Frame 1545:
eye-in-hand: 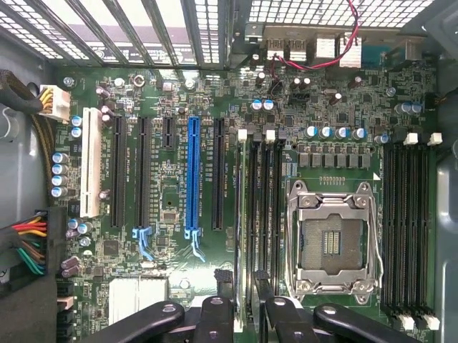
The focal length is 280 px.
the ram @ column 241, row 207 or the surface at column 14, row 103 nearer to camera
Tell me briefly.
Looks like the surface at column 14, row 103.
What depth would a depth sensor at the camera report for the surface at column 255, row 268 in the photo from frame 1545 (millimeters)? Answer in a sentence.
I'd say 234 mm.
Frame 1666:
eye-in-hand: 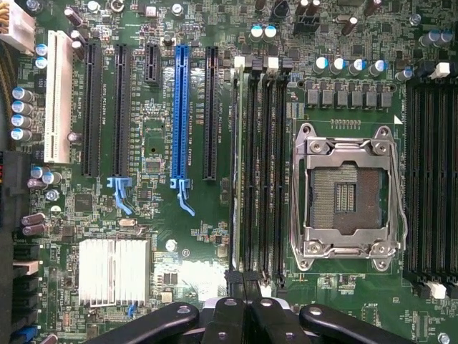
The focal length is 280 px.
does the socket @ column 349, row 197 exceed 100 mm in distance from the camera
yep
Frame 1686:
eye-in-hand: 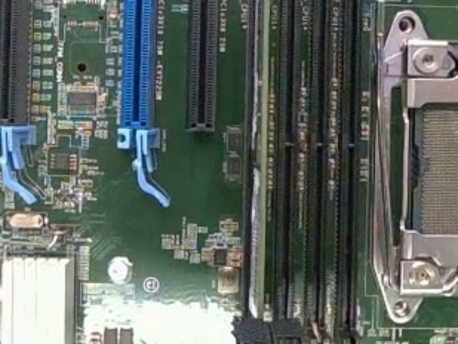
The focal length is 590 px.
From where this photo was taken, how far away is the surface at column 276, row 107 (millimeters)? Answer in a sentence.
Its depth is about 192 mm.
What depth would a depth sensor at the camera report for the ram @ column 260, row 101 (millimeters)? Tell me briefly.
Around 189 mm.
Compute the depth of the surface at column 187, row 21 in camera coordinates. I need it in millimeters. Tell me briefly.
Close to 191 mm.
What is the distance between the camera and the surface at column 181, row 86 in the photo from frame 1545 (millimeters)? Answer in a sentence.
I'd say 237 mm.
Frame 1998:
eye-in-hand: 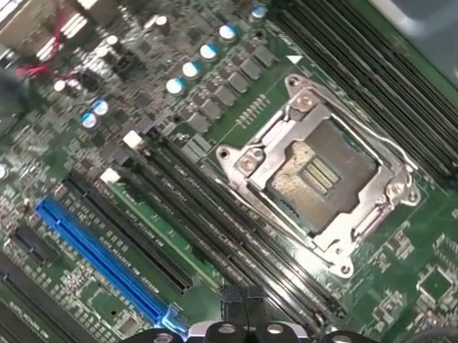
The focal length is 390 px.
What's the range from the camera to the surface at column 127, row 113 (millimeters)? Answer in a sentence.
The surface at column 127, row 113 sits about 215 mm away.
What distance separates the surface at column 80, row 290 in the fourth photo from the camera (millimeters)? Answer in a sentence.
I'd say 217 mm.
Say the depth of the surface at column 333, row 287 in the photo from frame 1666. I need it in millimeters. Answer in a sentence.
Its depth is about 200 mm.
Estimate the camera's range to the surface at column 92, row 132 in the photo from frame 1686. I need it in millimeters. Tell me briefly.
Depth: 194 mm.
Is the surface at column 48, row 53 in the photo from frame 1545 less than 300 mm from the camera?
yep
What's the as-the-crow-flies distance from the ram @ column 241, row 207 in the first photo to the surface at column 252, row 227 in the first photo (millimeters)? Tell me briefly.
Just about 19 mm.
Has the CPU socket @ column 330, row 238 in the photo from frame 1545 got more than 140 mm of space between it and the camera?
yep
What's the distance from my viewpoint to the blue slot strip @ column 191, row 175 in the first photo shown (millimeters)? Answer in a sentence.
Its depth is about 230 mm.
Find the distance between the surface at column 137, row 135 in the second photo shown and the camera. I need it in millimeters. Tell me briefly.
199 mm or so.
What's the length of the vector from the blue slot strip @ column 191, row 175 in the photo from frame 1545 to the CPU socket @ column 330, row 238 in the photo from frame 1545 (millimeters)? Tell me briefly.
127 mm
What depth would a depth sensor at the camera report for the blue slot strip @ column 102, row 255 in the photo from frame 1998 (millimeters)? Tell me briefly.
207 mm, roughly.
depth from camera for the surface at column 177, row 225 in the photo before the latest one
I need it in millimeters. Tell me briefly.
About 196 mm.
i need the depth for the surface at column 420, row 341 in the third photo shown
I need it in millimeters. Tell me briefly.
Estimated at 200 mm.
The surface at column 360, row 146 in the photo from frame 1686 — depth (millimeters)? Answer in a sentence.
I'd say 193 mm.
